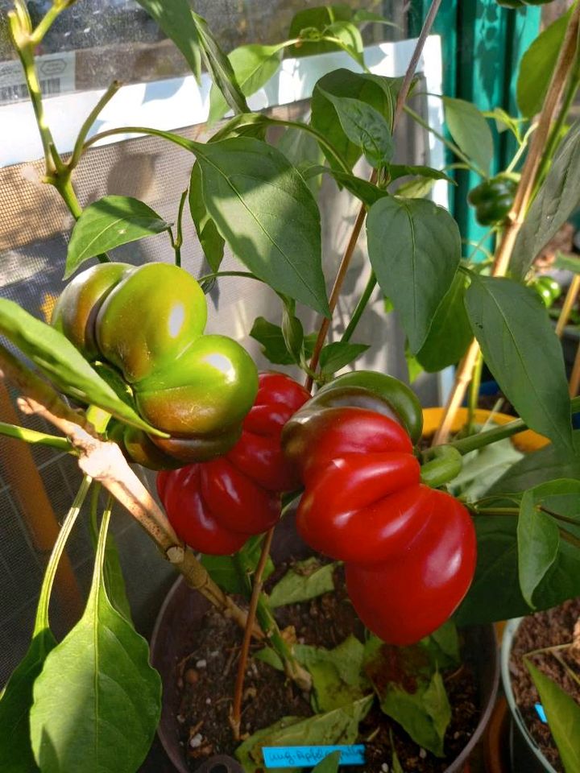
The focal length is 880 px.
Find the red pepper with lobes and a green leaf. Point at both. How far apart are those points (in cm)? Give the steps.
Red pepper with lobes: at (379, 514), depth ~ 31.4 cm
Green leaf: at (519, 351), depth ~ 32.4 cm
Offset in the image plane ~ 7.9 cm
Depth offset = 32.4 - 31.4 = 1.0 cm
Total distance = sqrt(offset in the image plane**2 + depth offset**2) = sqrt(7.9**2 + 1.0**2) = 8.0 cm
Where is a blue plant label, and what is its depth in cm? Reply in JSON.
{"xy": [311, 755], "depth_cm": 42.2}
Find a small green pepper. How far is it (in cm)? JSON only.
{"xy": [162, 355], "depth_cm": 28.4}
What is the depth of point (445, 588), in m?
0.33
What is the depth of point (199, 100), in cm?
48.3
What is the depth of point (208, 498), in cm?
35.6
